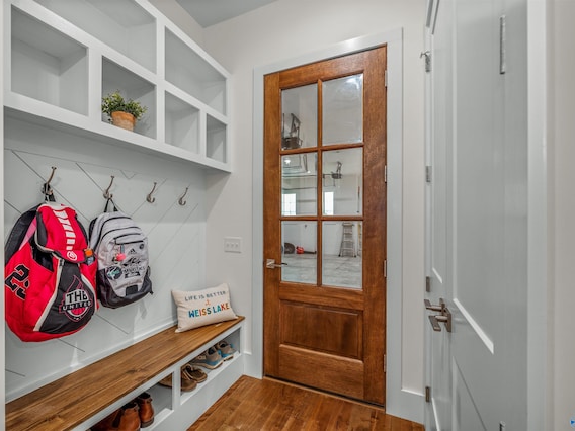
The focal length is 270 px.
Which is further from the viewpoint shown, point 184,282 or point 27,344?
point 184,282

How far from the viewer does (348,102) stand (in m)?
1.75

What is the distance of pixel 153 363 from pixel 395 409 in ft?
4.59

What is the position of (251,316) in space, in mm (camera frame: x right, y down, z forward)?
(-270, 754, 2008)

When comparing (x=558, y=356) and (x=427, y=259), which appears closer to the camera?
(x=558, y=356)

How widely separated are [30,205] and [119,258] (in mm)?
423

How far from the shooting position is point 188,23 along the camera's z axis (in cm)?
209

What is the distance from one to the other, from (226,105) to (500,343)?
2.09 meters

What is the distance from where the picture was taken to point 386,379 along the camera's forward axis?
5.31 ft

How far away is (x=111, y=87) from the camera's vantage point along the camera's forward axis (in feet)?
4.84

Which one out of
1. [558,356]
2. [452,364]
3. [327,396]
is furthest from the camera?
[327,396]

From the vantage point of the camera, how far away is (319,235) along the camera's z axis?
1.80m

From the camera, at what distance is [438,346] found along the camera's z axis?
3.78ft

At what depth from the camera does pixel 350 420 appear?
1542 mm

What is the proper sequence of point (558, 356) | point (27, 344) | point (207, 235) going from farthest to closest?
point (207, 235), point (27, 344), point (558, 356)

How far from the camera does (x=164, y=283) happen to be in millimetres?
1823

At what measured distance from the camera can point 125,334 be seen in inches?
61.5

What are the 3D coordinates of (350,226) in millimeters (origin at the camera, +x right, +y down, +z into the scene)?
(407, 69, 1729)

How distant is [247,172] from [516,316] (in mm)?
1792

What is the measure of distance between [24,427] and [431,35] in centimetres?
238

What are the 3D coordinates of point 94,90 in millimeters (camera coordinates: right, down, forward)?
(-829, -537, 1153)

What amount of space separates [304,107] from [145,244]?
4.43 ft

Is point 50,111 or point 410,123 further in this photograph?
point 410,123
